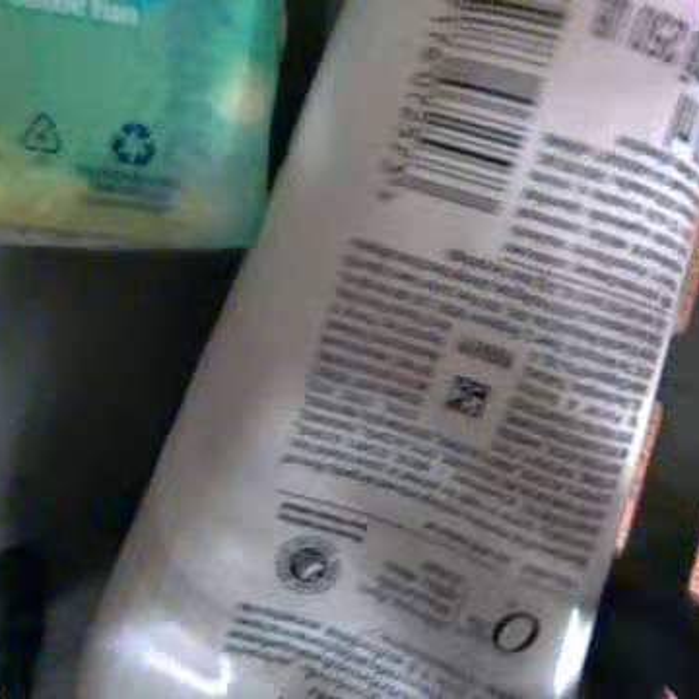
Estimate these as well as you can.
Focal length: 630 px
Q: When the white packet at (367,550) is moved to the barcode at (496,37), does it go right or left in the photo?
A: right
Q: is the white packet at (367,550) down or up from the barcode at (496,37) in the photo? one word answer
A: down
